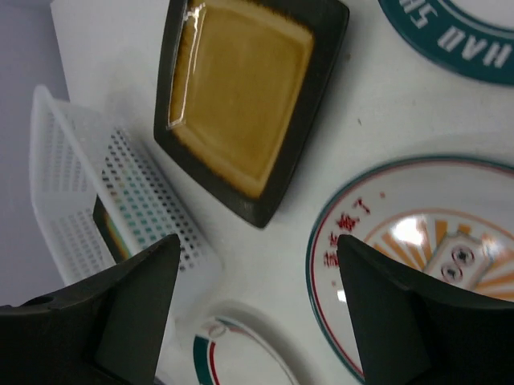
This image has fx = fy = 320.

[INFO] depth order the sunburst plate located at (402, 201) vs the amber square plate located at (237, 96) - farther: The amber square plate
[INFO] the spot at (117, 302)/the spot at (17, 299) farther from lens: The spot at (17, 299)
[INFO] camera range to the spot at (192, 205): 15 inches
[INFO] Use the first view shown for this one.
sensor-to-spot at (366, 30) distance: 9 inches
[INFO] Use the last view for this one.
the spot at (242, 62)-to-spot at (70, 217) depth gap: 10 inches
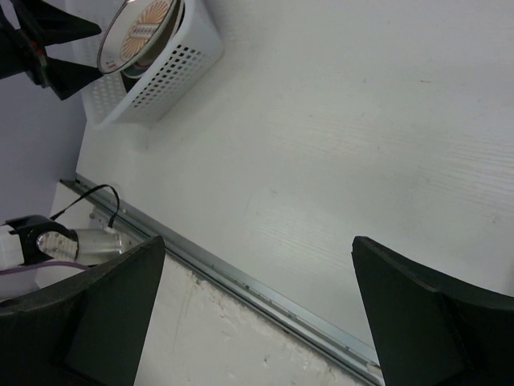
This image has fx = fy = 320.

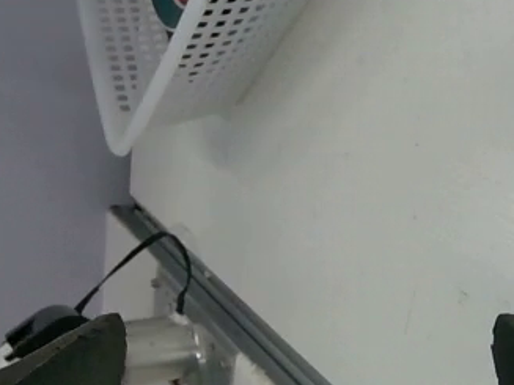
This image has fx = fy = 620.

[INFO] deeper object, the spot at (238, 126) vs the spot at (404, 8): The spot at (238, 126)
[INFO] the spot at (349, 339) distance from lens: 16 inches
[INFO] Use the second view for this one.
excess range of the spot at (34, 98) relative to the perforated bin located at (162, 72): 9 inches
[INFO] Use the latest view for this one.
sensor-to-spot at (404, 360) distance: 14 inches
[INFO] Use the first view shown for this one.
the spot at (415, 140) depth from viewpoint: 8 inches
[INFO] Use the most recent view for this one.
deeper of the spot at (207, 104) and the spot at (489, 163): The spot at (207, 104)
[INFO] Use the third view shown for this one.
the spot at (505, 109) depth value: 12 inches
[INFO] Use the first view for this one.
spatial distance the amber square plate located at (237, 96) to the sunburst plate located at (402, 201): 7 inches
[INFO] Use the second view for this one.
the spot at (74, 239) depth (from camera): 20 inches
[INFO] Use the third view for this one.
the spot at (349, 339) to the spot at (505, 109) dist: 7 inches
